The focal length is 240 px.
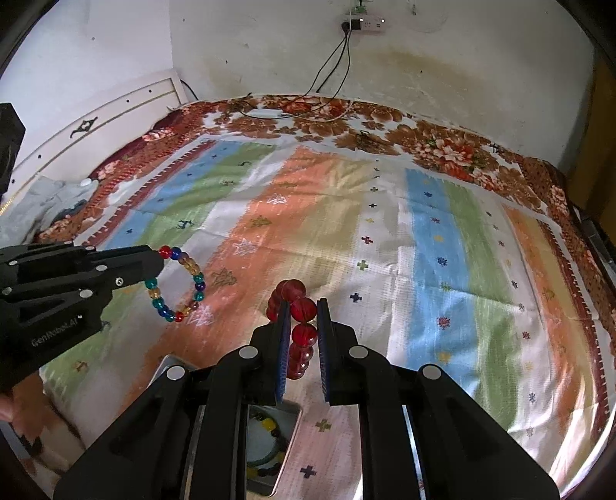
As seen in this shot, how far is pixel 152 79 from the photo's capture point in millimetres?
753

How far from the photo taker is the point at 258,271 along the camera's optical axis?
1.141 feet

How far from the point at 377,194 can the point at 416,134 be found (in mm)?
453

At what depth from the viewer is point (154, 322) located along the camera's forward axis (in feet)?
0.88

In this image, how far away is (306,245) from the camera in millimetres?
383

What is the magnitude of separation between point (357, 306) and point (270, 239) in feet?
0.60

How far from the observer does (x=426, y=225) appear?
0.43m

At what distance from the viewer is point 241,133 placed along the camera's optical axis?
2.424ft

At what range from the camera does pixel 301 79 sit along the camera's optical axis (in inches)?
32.74

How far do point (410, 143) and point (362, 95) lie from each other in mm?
327

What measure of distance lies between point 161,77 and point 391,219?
1298mm

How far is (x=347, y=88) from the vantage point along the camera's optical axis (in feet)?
2.65

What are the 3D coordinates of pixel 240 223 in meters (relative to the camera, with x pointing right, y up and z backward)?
(-0.123, 0.052, -0.421)

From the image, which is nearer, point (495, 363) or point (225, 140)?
point (495, 363)

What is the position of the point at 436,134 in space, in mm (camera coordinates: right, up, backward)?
(491, 450, -724)

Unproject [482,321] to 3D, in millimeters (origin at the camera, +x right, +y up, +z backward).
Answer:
(276, -110, -287)

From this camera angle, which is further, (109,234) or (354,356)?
(109,234)

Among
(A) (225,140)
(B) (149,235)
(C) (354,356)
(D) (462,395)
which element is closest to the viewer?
(D) (462,395)

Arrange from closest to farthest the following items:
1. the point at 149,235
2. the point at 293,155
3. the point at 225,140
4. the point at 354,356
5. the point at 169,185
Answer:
the point at 354,356 < the point at 149,235 < the point at 169,185 < the point at 293,155 < the point at 225,140

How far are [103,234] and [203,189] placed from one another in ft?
0.90

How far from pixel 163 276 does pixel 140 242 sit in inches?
4.90

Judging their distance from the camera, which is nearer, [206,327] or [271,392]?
[271,392]

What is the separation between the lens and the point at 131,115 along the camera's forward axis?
719 mm
